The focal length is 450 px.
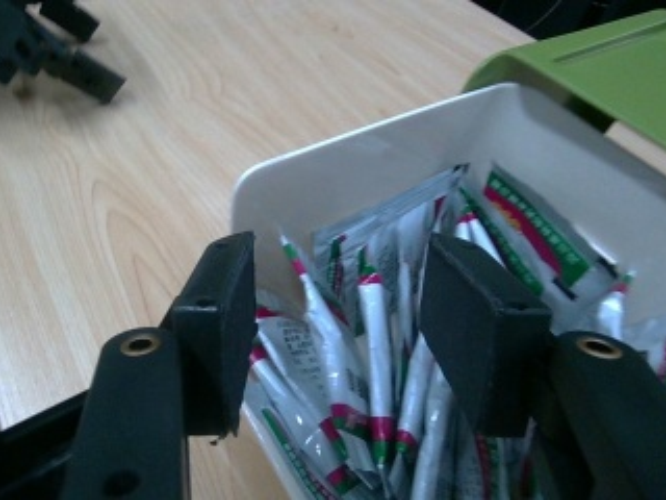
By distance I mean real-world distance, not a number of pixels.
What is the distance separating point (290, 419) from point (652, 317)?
5.56 inches

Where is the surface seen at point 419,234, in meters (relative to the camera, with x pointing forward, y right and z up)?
(0.203, 0.037, 0.007)

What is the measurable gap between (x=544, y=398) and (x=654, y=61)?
0.657 feet

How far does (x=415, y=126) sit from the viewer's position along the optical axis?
174 millimetres

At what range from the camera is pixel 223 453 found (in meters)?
0.19

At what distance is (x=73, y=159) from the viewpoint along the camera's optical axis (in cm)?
28.1

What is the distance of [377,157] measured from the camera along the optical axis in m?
0.17

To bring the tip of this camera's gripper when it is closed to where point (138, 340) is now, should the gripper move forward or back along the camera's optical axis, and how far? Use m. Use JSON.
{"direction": "back", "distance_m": 0.044}

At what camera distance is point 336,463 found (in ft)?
0.46

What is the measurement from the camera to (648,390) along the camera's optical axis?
0.208 feet

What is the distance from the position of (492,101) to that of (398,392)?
122mm

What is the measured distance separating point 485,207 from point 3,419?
22.6 centimetres

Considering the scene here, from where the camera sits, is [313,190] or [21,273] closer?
[313,190]

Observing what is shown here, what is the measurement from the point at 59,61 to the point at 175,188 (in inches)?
4.38

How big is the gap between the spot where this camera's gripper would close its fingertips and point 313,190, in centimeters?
5.8

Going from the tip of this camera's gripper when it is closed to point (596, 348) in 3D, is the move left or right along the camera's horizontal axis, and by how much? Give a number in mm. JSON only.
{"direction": "right", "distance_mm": 41}

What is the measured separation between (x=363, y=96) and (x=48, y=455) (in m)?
0.36

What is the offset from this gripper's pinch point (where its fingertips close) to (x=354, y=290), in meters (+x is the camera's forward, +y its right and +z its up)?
(0.075, 0.010, -0.008)

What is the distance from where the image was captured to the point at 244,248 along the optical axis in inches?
3.76

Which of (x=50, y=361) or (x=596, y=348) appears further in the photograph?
(x=50, y=361)

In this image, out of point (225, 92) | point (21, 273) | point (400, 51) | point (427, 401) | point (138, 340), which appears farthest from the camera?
point (400, 51)

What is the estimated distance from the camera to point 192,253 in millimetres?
251

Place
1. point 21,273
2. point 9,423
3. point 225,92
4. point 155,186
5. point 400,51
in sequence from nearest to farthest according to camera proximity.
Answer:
1. point 9,423
2. point 21,273
3. point 155,186
4. point 225,92
5. point 400,51

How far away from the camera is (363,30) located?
1.496 feet

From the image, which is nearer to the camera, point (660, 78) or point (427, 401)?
point (427, 401)

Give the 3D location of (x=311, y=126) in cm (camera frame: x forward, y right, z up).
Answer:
(34.4, -1.7, 9.4)

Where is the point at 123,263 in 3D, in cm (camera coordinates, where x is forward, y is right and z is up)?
(23.9, -11.5, -0.7)
